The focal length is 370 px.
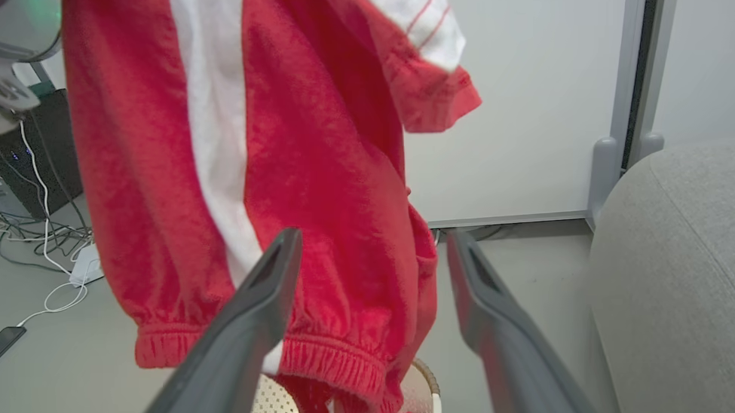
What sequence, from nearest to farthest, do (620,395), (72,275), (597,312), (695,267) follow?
(695,267), (620,395), (597,312), (72,275)

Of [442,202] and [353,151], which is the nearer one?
[353,151]

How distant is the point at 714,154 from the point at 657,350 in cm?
23.0

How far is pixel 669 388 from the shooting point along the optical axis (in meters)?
0.28

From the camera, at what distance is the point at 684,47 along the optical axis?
1.914ft

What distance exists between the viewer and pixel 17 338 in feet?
3.11

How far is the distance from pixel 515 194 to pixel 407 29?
753 mm

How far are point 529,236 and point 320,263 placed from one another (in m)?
0.81

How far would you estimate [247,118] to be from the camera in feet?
0.46

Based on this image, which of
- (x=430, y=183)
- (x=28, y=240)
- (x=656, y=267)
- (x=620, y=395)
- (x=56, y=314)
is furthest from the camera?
(x=28, y=240)

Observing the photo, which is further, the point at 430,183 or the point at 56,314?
the point at 56,314

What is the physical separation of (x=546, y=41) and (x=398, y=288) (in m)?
0.63

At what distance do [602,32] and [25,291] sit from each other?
166.8 cm

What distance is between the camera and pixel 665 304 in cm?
30.8

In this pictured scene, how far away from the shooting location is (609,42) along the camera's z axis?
60.3cm

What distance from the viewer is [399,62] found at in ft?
0.34

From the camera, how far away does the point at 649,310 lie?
0.33 meters

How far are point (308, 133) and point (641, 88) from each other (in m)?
0.73

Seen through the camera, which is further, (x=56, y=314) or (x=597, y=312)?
(x=56, y=314)

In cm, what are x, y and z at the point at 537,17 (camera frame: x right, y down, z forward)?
(28.0, -31.2, 60.6)

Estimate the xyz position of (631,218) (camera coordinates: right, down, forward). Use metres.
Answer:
(0.296, 0.013, 0.401)

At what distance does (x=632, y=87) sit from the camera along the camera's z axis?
0.63m

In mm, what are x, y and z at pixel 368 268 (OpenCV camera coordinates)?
(0, 26, 154)
